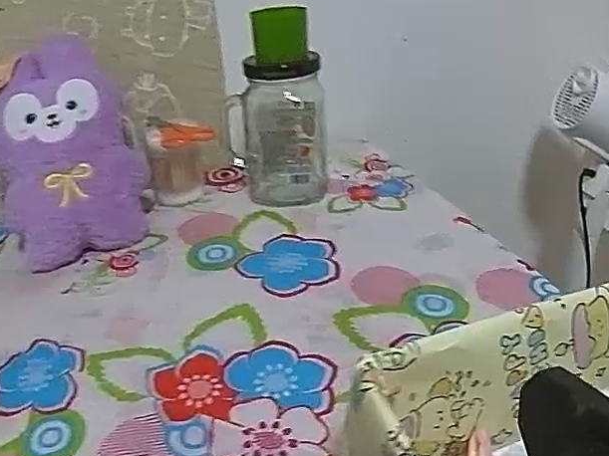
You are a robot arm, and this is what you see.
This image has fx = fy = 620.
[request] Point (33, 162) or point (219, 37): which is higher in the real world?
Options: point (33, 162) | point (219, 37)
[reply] point (219, 37)
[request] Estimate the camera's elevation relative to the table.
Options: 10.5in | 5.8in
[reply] 10.5in
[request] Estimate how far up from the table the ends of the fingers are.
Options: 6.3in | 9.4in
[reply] 6.3in
